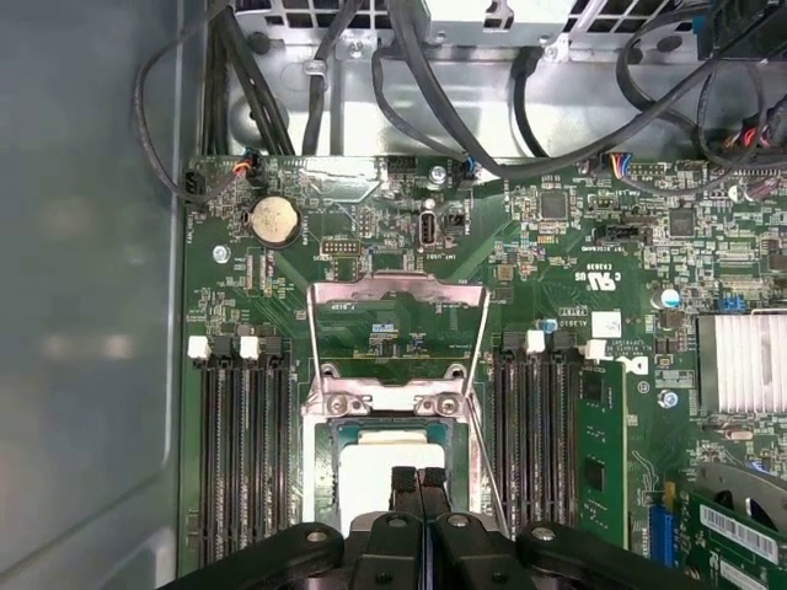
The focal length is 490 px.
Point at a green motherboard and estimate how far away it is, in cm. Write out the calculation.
Position in the image: (539, 301)
Edge pixels: (183, 362), (699, 375)
Size in the image = √((699 - 183)² + (375 - 362)²) = 516 px
Real size ≈ 22.4 cm
Distance from the camera = focal length × real size / size in the image = 490 × 22.4 / 516 = 21.3 cm
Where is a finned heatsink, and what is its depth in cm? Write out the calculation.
Position in the image: (742, 347)
Edge pixels: (742, 316), (742, 412)
Size in the image = 412 - 316 = 96 px
Real size ≈ 4.0 cm
Distance from the camera = focal length × real size / size in the image = 490 × 4.0 / 96 = 20.4 cm
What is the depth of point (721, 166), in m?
0.21
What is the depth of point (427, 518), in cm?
12.2
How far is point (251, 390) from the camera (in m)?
0.20
